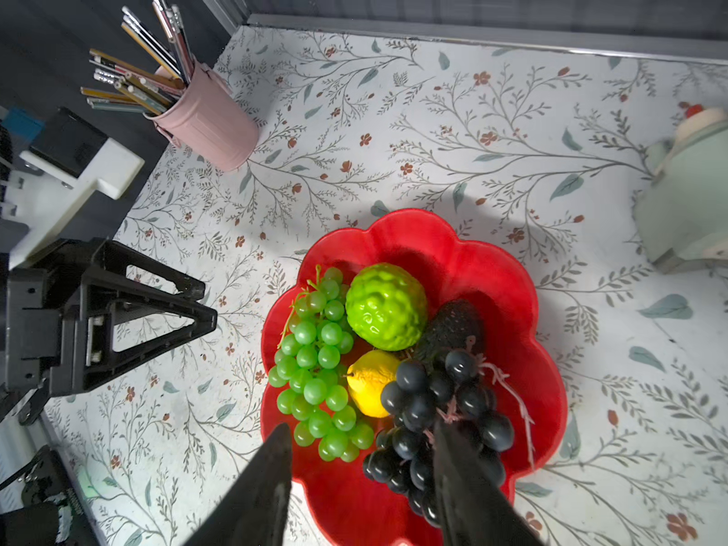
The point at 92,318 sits 17.3cm from the camera.
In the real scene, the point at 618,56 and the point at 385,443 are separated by 39.1cm, point to point.
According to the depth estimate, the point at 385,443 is 21.3cm from the camera.
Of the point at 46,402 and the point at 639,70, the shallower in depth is the point at 639,70.
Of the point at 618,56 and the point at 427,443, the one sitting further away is the point at 618,56.
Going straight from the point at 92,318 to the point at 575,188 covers 37.2cm.
